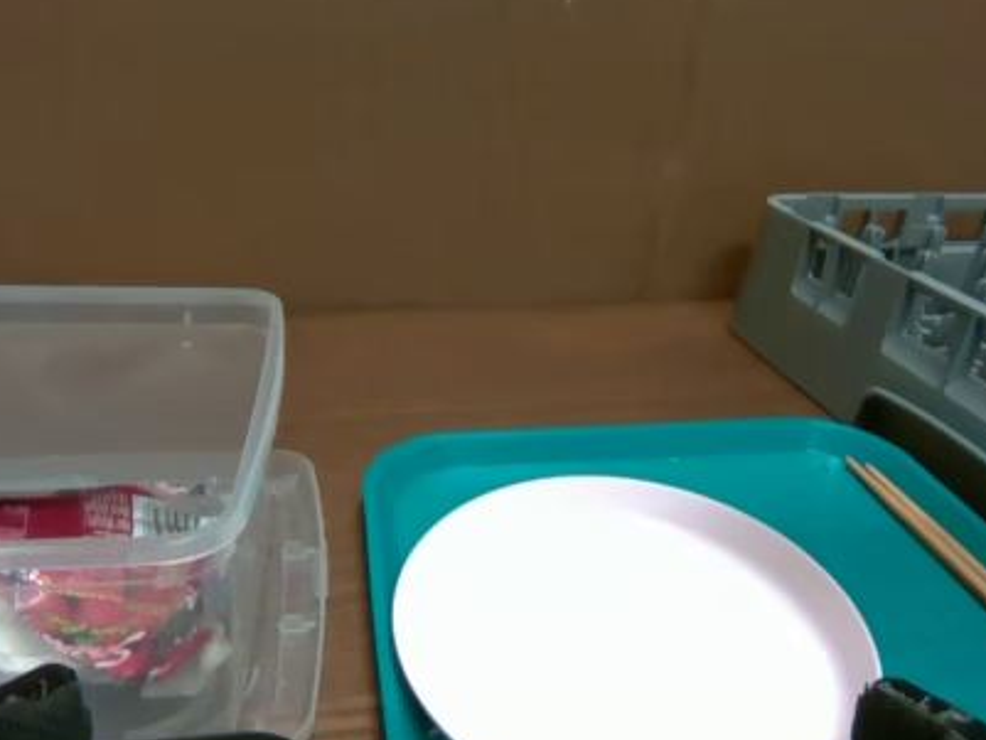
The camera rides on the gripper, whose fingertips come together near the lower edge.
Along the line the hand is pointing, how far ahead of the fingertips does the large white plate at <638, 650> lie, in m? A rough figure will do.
0.18 m more.
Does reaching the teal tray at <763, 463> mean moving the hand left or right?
That's right.
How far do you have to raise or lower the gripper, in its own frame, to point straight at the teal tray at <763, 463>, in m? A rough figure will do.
The up/down offset of the teal tray at <763, 463> from the tool axis, in the gripper frame, is 0.15 m down.
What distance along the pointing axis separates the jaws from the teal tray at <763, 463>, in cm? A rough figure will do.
I'd say 33 cm.
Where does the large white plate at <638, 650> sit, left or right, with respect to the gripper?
Right, as far as I can tell.
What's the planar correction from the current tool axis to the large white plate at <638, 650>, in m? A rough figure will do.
The gripper should go 0.07 m right and 0.15 m down.
